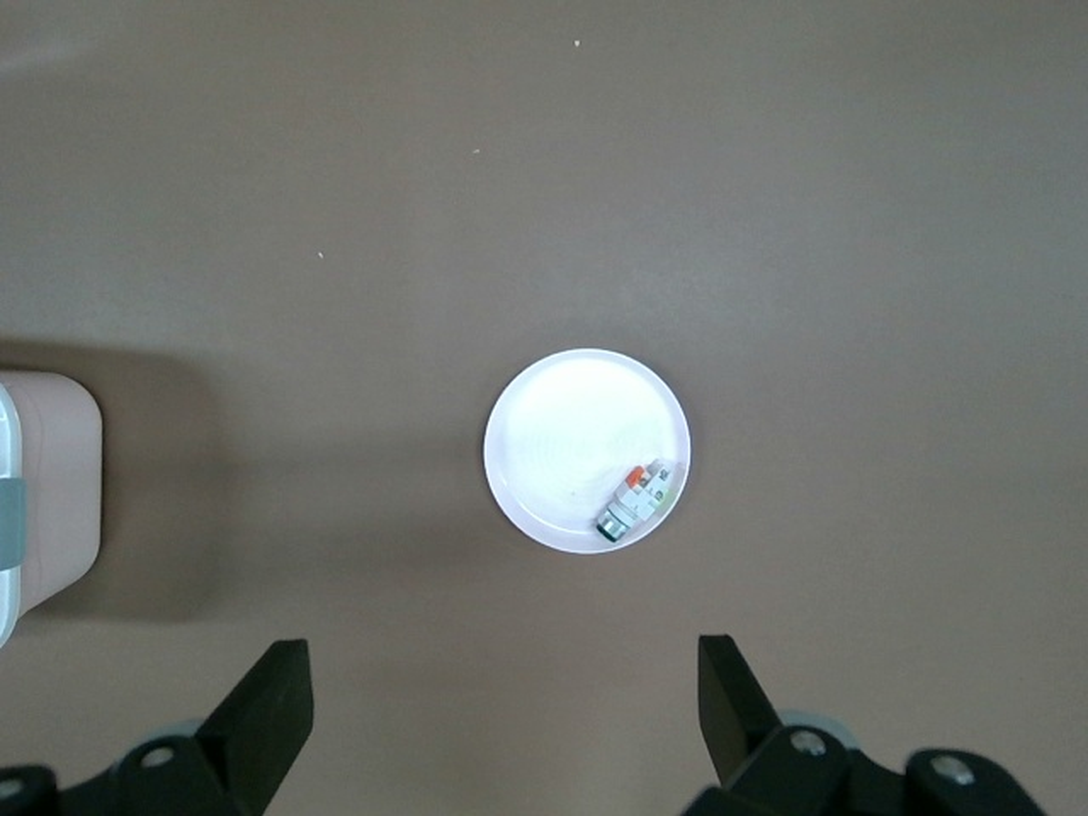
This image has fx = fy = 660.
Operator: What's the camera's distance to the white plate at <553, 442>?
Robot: approx. 60.3 centimeters
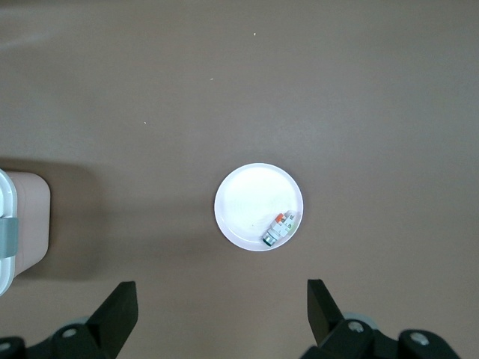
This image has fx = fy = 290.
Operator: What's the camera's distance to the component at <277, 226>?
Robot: approx. 59.3 centimeters
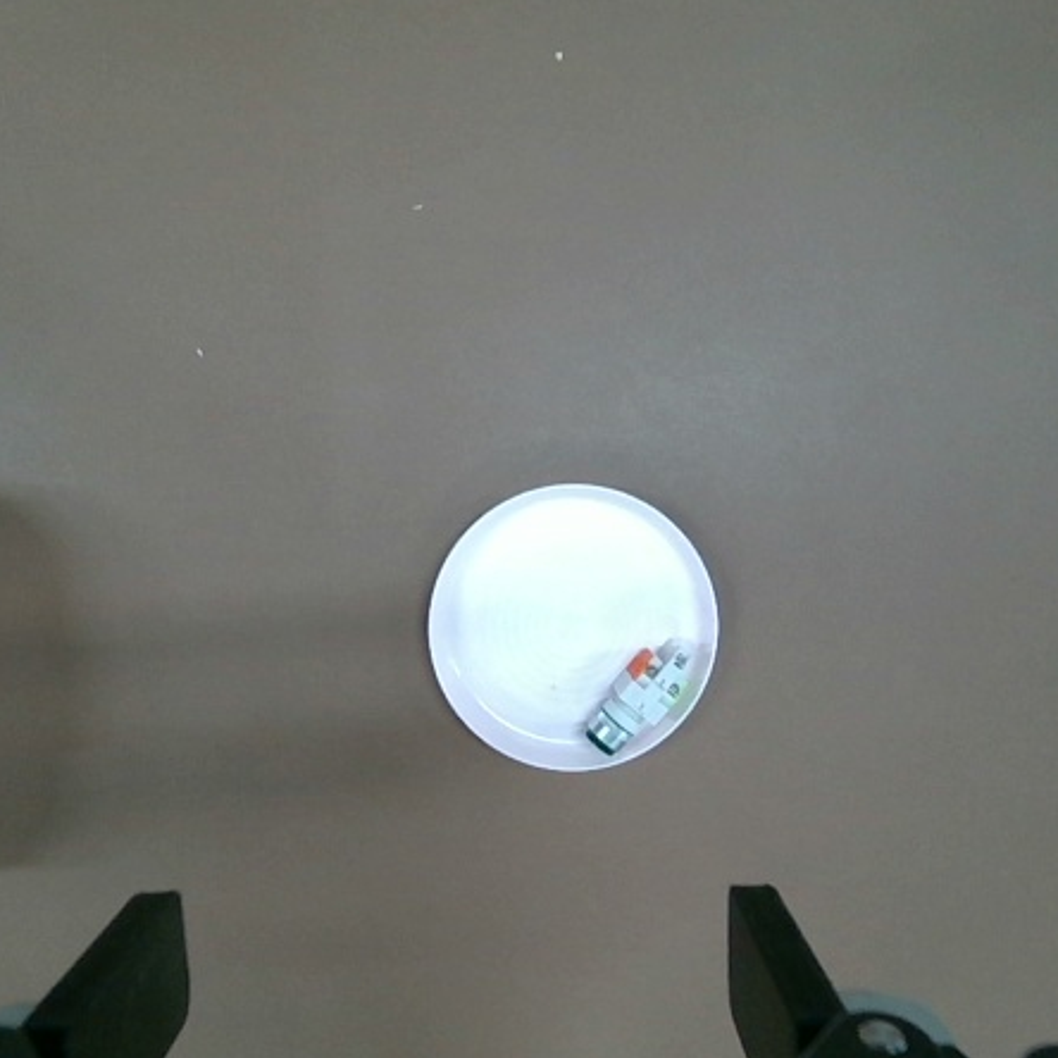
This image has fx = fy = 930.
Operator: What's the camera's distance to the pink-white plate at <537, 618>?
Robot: approx. 60.3 centimeters
